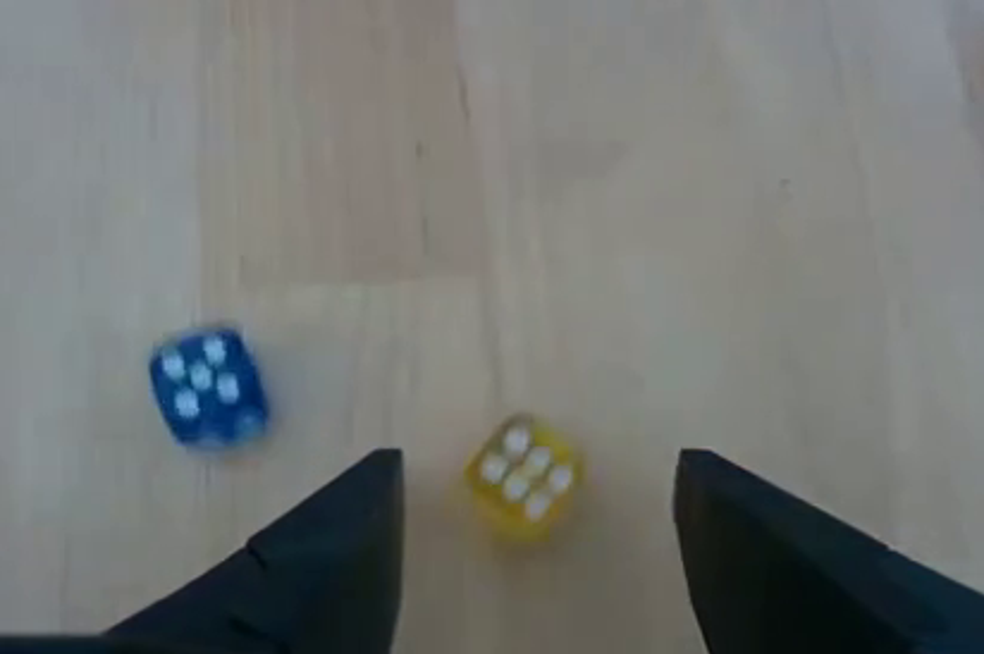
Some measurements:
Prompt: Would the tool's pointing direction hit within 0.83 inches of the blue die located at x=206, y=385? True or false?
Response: False

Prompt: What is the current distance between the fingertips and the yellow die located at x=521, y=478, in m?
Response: 0.004

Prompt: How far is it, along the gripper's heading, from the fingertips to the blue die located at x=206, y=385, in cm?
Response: 0.7

